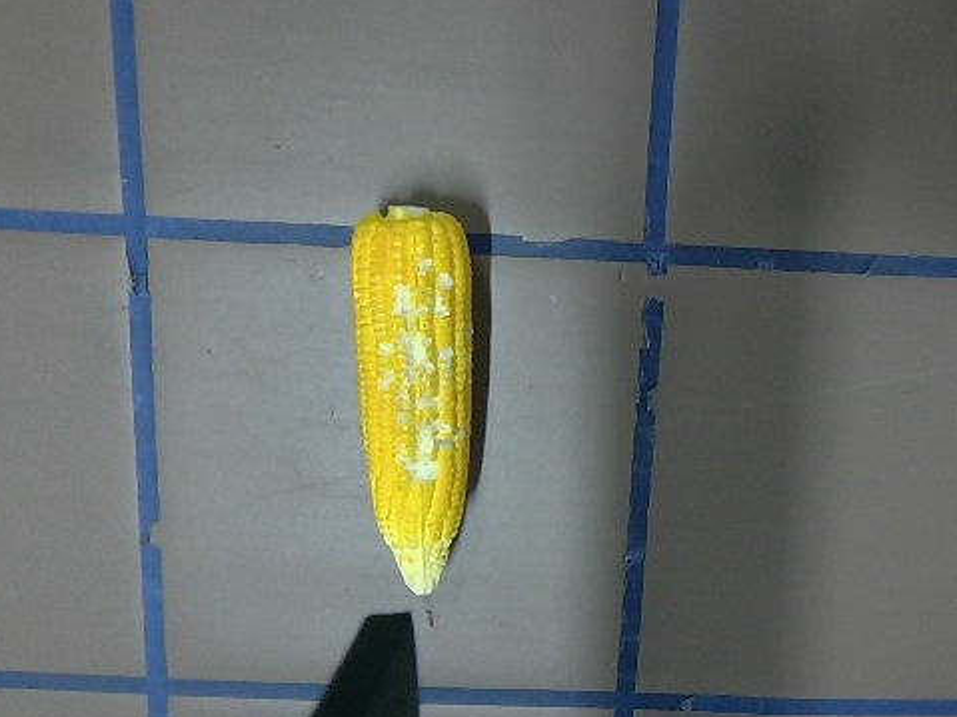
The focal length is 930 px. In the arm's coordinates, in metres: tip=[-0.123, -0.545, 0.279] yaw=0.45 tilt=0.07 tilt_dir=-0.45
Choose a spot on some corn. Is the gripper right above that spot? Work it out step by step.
Corn: pixel (410, 264)
Spot straight below the gripper: (621, 318)
Gap right in the image ≈ -0.088 m
Gap up in the image ≈ 0.034 m
Image right, in the arm's axes = (cos(yaw), sin(yaw)) = (cos(0.45), sin(0.45)) = (0.900, 0.435)
Image up, in the arm's axes = (-sin(yaw), cos(yaw)) = (-0.435, 0.900)
Move = gap right * image right + gap up * image up = -0.088 * (0.900, 0.435) + 0.034 * (-0.435, 0.900) = (-0.094, -0.008) m
New position = tip + move = (-0.123, -0.545) + (-0.094, -0.008) = (-0.217, -0.553) m
Distance to move = sqrt((-0.094)^2 + (-0.008)^2) = 0.094 m
Lined up (within 0.02 m)? 0.094 >= 0.02, so no
